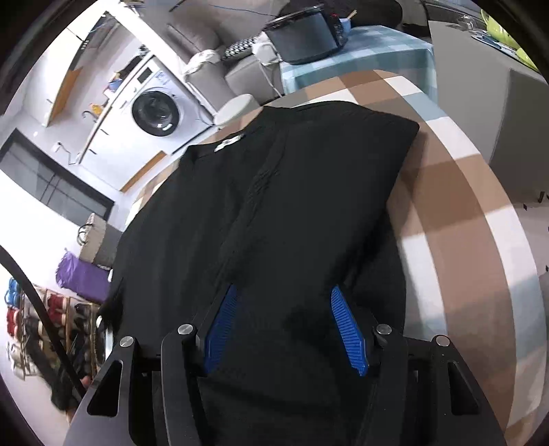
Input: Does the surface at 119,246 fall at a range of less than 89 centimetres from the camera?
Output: yes
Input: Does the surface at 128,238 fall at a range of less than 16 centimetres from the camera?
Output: no
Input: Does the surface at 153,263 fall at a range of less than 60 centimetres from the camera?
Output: yes
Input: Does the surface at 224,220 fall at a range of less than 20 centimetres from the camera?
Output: no
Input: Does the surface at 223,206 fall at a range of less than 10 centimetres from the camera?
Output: no
